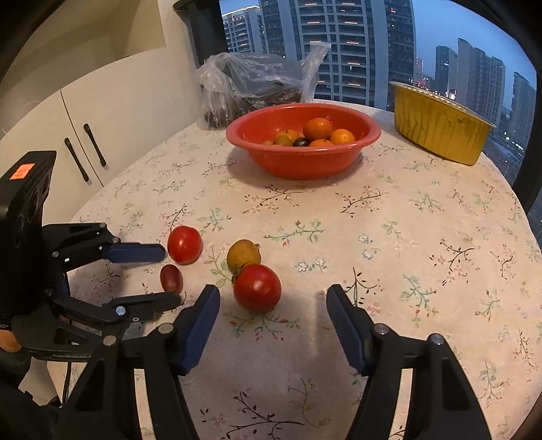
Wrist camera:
How far does the camera sit from the yellow fruit at (243, 255)? No need to be exact. Say it as you would aloud. Answer: fifteen centimetres
how far away is the red tomato at (257, 287) from the yellow fruit at (243, 255)
No need to be exact. Say it as you would aloud. Answer: three centimetres
So how far away from us is the red tomato at (257, 287) in this picture? No need to be exact. Say it as you would aloud. Answer: twelve centimetres
Which has the larger depth value, the point at (136, 164) or the point at (418, 221)? Answer: the point at (136, 164)
